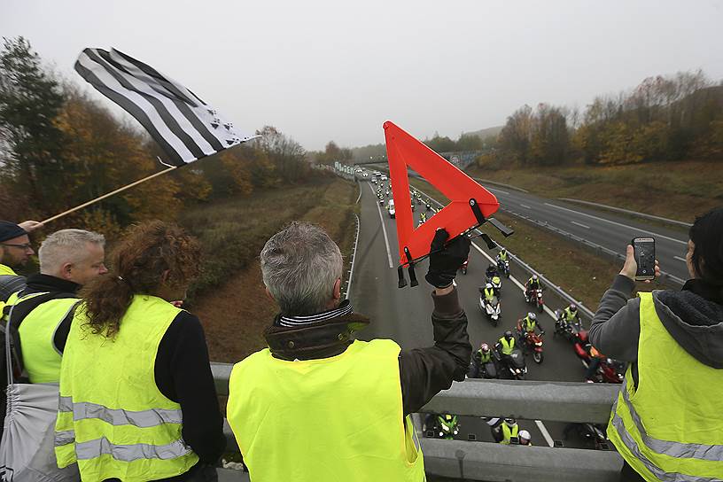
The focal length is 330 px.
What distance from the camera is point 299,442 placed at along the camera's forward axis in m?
1.20

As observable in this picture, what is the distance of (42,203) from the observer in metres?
14.7

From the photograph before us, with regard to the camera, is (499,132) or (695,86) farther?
(695,86)

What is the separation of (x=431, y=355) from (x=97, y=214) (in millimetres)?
19896

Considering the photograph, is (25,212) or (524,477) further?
(25,212)

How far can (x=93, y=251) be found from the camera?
96.5 inches

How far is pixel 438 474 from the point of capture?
7.53 feet

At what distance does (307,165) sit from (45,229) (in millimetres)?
47184

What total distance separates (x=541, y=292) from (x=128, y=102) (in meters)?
16.1

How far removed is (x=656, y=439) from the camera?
161cm

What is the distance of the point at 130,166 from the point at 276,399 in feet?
75.6

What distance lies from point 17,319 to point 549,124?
1015 inches

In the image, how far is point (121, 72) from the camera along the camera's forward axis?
3.83 meters

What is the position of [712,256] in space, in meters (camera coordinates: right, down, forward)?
(1.51, 0.07, 1.43)

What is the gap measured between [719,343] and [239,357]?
47.1 ft

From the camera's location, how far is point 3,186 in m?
13.2

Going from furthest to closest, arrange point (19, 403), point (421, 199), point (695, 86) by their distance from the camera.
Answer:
point (695, 86) > point (421, 199) > point (19, 403)

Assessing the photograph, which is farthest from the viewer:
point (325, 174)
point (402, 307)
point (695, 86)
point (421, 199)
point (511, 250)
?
point (325, 174)

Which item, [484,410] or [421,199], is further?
[421,199]

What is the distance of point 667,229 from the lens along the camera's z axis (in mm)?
27250

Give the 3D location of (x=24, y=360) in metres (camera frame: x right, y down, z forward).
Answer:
(-2.10, 0.74, 2.06)

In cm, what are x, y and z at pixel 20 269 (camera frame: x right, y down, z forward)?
(-869, 73, 847)

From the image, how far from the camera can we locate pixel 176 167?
351cm
